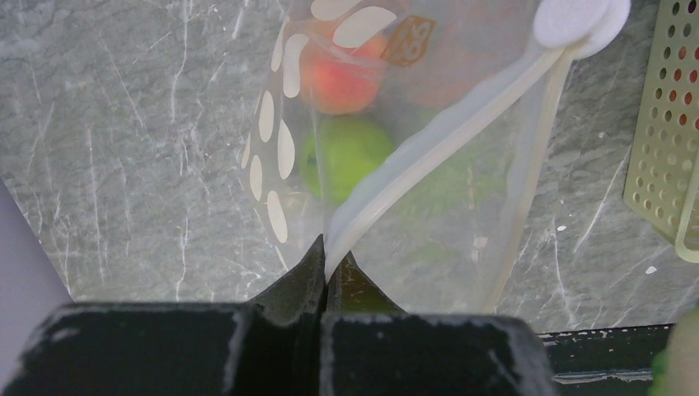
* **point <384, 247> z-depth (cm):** 38
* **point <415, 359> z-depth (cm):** 3
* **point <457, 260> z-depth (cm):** 38
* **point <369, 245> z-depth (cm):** 38
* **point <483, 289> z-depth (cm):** 39
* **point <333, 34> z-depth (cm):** 30
